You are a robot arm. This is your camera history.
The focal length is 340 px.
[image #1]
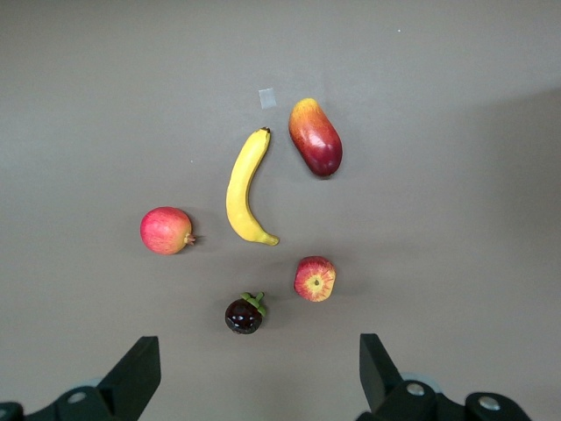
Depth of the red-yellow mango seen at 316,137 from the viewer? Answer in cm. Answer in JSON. {"value_cm": 49.6}
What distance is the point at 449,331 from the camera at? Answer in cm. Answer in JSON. {"value_cm": 58.4}
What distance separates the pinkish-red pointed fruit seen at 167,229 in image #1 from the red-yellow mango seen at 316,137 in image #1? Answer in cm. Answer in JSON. {"value_cm": 26.4}
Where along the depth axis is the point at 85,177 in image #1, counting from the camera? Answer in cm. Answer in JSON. {"value_cm": 58.0}
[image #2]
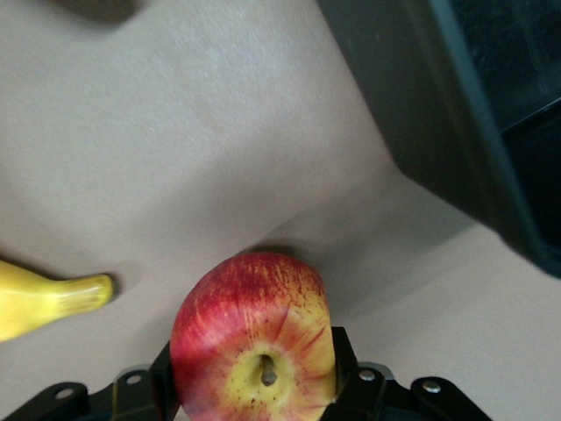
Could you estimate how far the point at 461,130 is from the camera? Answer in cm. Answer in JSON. {"value_cm": 8.1}
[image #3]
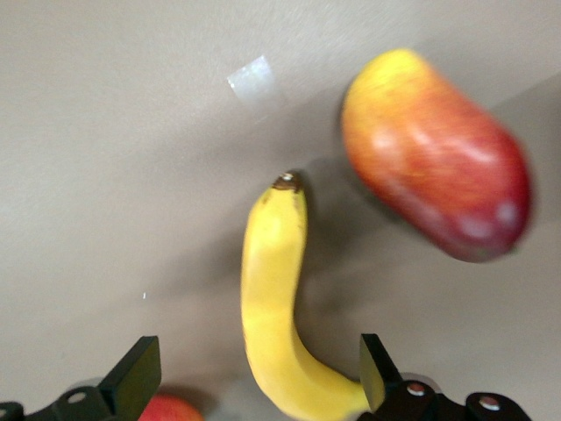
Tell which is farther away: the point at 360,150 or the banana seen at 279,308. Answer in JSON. {"value": "banana seen at 279,308"}
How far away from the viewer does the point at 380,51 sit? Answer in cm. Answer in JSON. {"value_cm": 18.0}
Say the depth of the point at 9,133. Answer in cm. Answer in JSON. {"value_cm": 20.4}
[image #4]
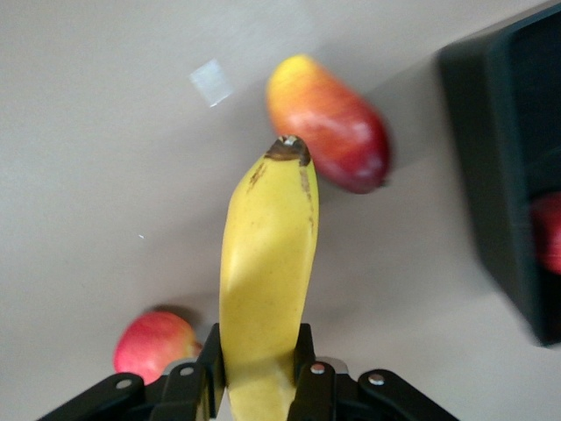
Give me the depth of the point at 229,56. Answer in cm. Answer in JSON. {"value_cm": 26.5}
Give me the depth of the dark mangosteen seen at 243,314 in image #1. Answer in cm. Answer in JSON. {"value_cm": 54.8}
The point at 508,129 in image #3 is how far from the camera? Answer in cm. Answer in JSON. {"value_cm": 19.2}
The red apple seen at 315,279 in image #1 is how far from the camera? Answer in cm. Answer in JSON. {"value_cm": 52.3}
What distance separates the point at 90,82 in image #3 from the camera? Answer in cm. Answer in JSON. {"value_cm": 19.1}
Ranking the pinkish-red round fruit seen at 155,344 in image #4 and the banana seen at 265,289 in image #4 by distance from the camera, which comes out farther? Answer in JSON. {"value": "pinkish-red round fruit"}
